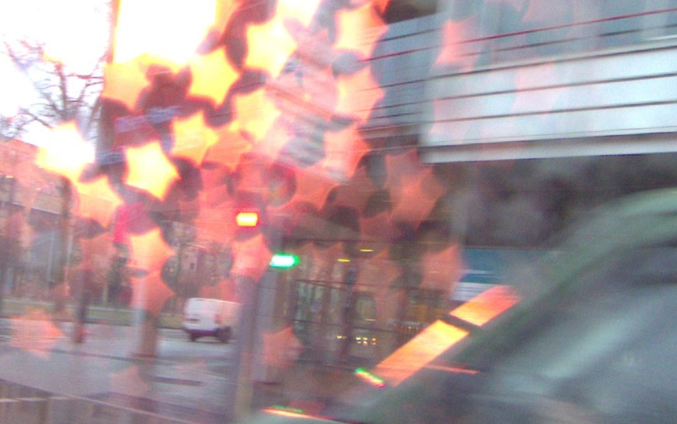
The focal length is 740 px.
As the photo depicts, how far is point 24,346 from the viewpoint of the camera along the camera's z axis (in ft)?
61.8

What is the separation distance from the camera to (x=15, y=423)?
8.38 m

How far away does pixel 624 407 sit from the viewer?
4.52 feet

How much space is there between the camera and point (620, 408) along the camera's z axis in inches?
49.6
